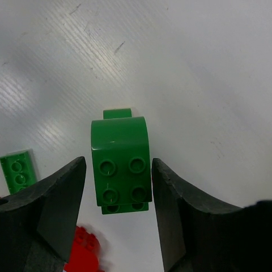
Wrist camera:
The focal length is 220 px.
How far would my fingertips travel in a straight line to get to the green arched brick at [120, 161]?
Looks like 1.1 centimetres.
